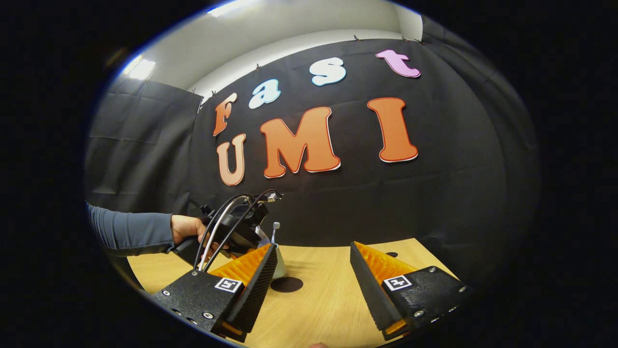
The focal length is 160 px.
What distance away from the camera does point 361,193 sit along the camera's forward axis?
1.748ft

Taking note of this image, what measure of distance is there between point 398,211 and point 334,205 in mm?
242

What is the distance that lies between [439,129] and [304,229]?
72.0 centimetres

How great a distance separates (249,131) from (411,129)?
29.54 inches

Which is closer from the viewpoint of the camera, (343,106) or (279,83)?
(343,106)

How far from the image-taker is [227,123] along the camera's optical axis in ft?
2.77

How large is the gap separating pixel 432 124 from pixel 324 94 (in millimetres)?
482

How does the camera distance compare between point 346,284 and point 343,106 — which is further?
point 343,106

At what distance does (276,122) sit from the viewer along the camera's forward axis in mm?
659

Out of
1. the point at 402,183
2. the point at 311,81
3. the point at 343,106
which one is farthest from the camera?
the point at 311,81

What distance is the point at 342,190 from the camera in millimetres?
557

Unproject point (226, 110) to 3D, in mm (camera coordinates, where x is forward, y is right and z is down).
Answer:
(872, -587, -535)

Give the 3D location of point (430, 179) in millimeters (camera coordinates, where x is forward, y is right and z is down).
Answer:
(444, 438, 4)

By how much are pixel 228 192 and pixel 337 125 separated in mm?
691

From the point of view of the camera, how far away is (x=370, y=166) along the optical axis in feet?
1.71

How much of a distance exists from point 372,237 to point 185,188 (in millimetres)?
1198

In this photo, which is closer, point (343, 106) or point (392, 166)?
point (392, 166)

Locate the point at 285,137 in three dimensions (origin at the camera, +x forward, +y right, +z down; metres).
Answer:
(0.635, -0.108, -0.201)

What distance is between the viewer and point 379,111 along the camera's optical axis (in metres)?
0.51

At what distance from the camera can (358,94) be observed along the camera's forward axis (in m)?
0.54

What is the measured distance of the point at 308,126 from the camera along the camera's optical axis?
602 mm

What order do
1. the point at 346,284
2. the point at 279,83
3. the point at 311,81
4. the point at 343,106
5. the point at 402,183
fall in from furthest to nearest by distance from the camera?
the point at 279,83 > the point at 311,81 > the point at 343,106 > the point at 402,183 > the point at 346,284

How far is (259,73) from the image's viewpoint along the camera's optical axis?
0.80 meters
